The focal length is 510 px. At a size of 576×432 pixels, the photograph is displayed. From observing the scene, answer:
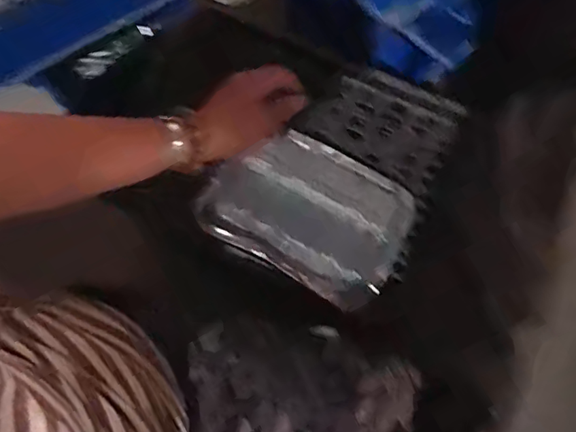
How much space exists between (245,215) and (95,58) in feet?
1.822

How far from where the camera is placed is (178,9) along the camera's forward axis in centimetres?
92.9

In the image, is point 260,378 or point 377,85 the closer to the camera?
point 260,378

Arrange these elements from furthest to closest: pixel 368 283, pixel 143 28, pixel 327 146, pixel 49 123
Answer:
1. pixel 143 28
2. pixel 327 146
3. pixel 368 283
4. pixel 49 123

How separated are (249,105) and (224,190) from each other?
203 millimetres

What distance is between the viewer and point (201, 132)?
48.7 cm

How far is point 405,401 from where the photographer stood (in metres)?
0.458

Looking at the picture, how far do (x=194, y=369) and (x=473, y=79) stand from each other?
2.789 feet

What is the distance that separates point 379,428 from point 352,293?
0.710 ft

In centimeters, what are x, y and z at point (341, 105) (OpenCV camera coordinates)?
(7.8, -16.0, 74.1)

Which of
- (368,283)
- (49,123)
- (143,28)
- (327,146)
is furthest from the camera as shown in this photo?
(143,28)

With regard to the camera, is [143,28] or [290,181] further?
[143,28]

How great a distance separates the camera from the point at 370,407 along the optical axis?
461 millimetres

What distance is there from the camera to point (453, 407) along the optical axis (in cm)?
47.4

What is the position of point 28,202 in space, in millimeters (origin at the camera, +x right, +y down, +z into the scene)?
(-231, -12, 467)

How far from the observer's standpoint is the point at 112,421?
1.251 ft

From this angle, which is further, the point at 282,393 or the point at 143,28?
the point at 143,28

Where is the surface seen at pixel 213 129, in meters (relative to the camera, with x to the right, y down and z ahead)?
(-0.070, -0.083, 0.493)

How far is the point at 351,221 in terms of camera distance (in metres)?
0.680

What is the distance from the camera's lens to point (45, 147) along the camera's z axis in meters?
0.451

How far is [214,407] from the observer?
1.511 feet

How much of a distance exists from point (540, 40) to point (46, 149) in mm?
910

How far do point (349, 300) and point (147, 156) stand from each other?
31.7cm
